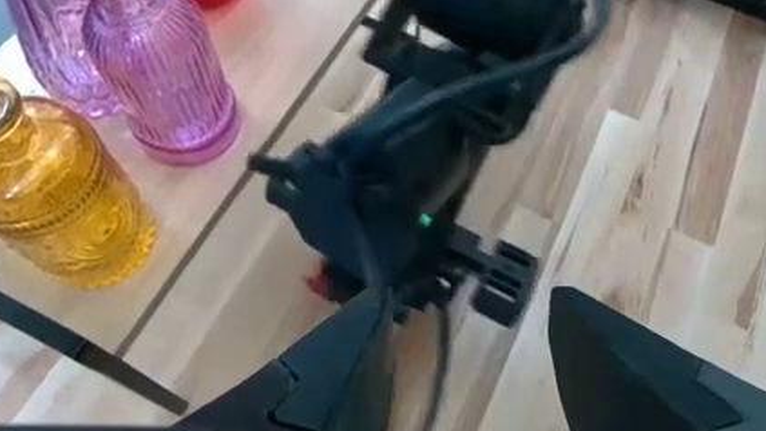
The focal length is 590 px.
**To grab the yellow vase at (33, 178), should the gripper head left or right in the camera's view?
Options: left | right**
left

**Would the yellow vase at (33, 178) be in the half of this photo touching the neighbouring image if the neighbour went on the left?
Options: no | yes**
yes

